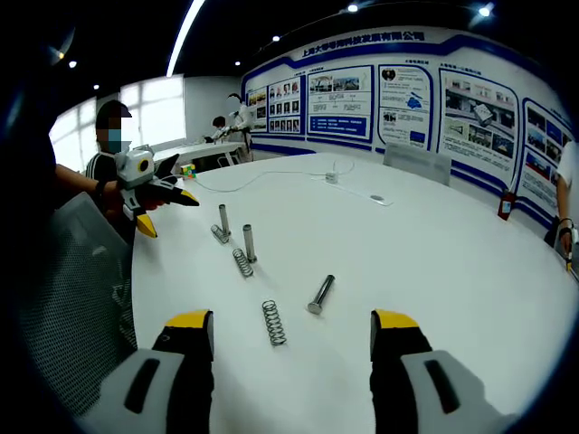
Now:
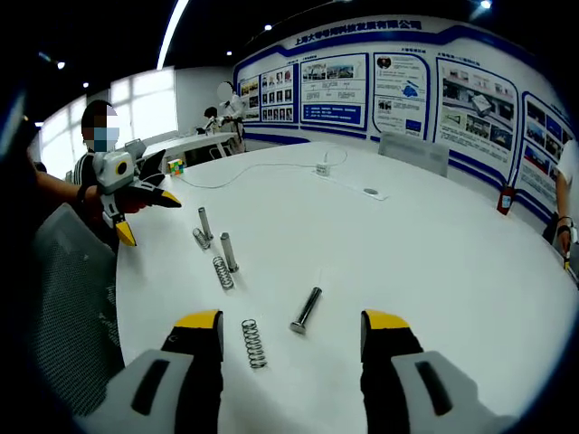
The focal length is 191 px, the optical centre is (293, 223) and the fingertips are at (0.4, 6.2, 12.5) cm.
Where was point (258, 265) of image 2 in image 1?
[275, 257]
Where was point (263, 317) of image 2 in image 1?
[281, 301]
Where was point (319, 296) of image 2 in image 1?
[333, 282]
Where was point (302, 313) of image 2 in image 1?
[318, 295]
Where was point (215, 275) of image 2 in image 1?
[235, 265]
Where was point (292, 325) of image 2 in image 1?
[310, 305]
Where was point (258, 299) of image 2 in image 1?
[275, 286]
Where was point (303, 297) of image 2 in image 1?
[318, 283]
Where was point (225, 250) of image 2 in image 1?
[247, 241]
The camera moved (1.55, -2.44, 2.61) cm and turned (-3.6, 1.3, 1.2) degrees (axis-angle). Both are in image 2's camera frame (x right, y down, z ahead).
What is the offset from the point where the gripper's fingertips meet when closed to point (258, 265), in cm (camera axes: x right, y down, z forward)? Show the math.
Same point in image 1: (275, 257)
Lens distortion: small
Corrected for the turn = (275, 257) rotated by (3.6, -1.3, -1.2) degrees = (271, 245)
Shift in y = 245 - 265 = -20 px
Pixels from centre = 245 - 223 = 22 px
Depth = (focal length · move down - pixels from centre · move ahead) / shift = (191 · (-2.44) - 22 · 2.61) / (-20) = (-466.04 - 57.42) / (-20) = -523.46 / (-20) = 26.2 cm
Right of the camera ≈ -4.9 cm
Down from the camera ≈ 5.9 cm
From the fingertips = (right, down, depth) - fingertips = (-4.9, 5.9, 26.2) - (0.4, 6.2, 12.5) = (-5.3, -0.3, 13.7) cm
Between the fingers? no
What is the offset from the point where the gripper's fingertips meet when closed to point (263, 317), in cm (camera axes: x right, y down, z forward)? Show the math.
Same point in image 1: (281, 301)
Lens distortion: too large to triangulate
Depth ≈ 18.7 cm
Right of the camera ≈ -3.2 cm
Down from the camera ≈ 10.2 cm
From the fingertips = (right, down, depth) - fingertips = (-3.2, 10.2, 18.7) - (0.4, 6.2, 12.5) = (-3.6, 4.0, 6.2) cm
Between the fingers? no
